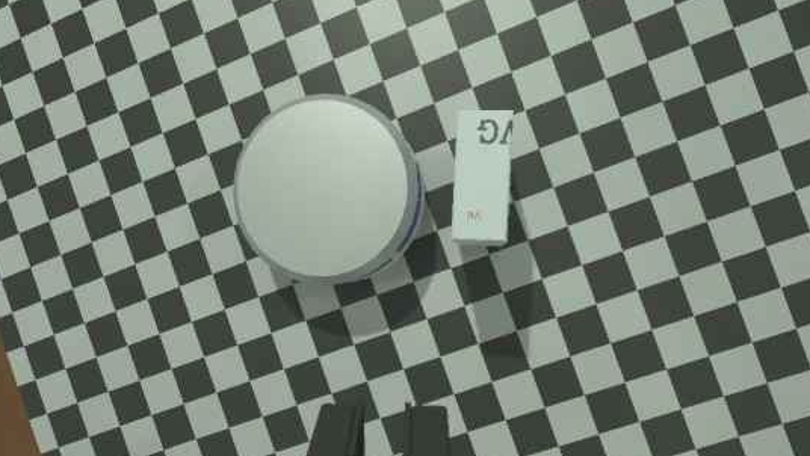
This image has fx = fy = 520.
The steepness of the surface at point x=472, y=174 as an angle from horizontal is 0°.
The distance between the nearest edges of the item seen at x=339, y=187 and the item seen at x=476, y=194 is 17 millimeters.
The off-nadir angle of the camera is 9°.
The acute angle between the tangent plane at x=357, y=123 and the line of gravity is 90°.
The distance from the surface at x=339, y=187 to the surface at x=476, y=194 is 66 millimeters.
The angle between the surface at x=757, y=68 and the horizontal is 0°.
